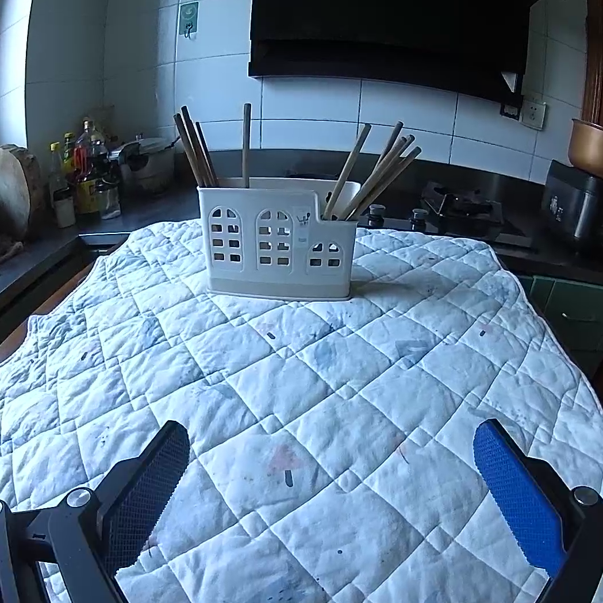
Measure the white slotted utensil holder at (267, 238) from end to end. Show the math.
True size ≈ 18.6 cm
Endpoints: (203, 238), (354, 238)
Size in the image = 354 − 203 = 151 px
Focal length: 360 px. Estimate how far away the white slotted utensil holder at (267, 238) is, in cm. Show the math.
Depth = focal length × true size / size in the image = 360 × 18.6 / 151 = 44.3 cm
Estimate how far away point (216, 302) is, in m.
0.437
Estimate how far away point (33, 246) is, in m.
0.661
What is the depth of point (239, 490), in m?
0.226
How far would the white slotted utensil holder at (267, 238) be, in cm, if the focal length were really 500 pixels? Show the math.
Depth = focal length × true size / size in the image = 500 × 18.6 / 151 = 61.6 cm
